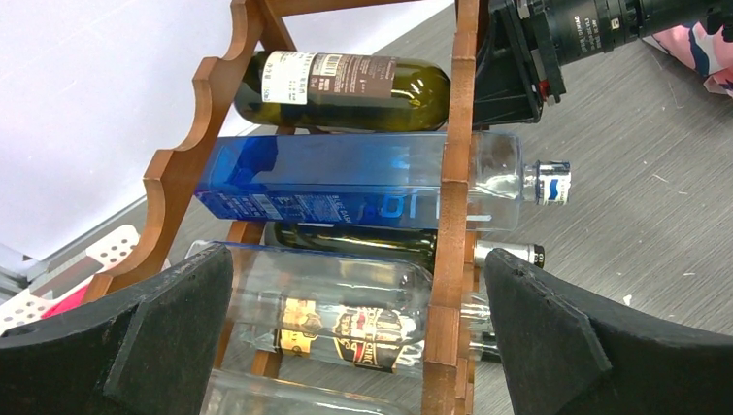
As seen in the photo, which lies farther from the camera: pixel (267,302) or pixel (347,92)? -> Pixel (347,92).
Looking at this photo, what's the depth of pixel (376,290)? -> Approximately 32.6 centimeters.
Is pixel (510,262) at a shallower depth than the blue bottle seen at (341,188)? Answer yes or no. -> Yes.
I'd like to know how much farther pixel (629,258) is than pixel (394,170) from where the camera is. -> Approximately 11.5 centimeters.
